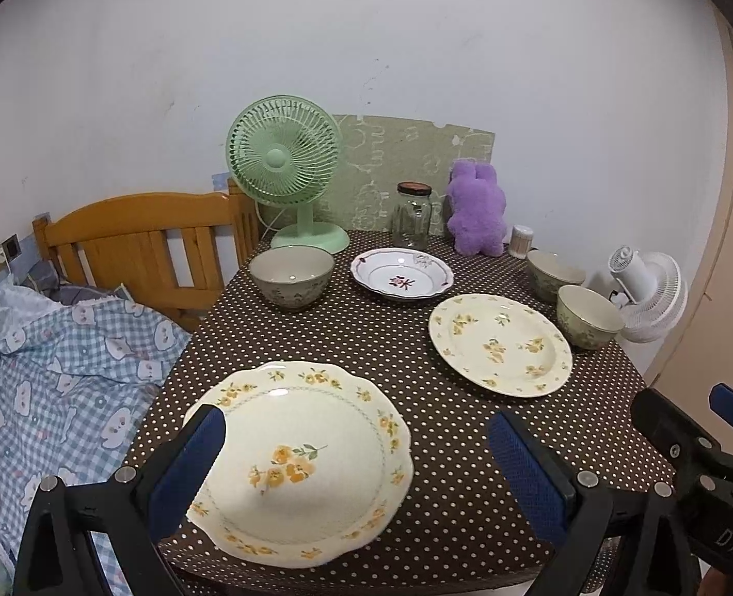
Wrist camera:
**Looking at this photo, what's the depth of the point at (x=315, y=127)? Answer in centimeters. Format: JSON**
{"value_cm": 46.0}

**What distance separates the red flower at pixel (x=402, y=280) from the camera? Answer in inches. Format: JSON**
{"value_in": 21.7}

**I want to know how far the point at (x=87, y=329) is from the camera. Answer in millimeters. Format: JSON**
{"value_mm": 598}

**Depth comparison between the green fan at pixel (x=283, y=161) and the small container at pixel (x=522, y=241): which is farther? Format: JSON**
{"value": "small container"}

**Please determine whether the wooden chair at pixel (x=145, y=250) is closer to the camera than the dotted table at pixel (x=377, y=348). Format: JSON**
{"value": false}

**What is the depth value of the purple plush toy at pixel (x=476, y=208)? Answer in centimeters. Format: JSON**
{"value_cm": 64.2}

